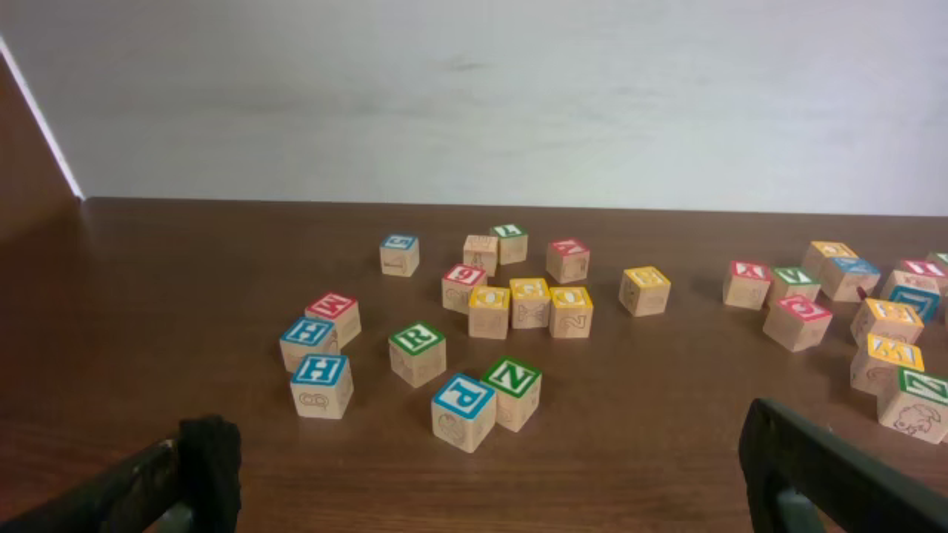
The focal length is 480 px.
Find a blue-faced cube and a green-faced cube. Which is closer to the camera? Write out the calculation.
Blue-faced cube: at (465, 399), depth: about 29.2 cm
Green-faced cube: at (416, 345), depth: about 33.5 cm
Compare the depths: 29.2 < 33.5
Answer: blue-faced cube
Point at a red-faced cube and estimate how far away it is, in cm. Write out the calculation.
Position in the image: (797, 319)
Opposite edges: (784, 345), (809, 301)
Size in the image = sqrt((809 - 784)^2 + (345 - 301)^2) = 51 px
True size: about 4.0 cm
Depth = focal length * true size / size in the image = 480 * 4.0 / 51 = 37.6 cm
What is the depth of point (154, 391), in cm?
33.6
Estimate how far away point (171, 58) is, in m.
0.552
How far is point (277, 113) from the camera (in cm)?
57.8
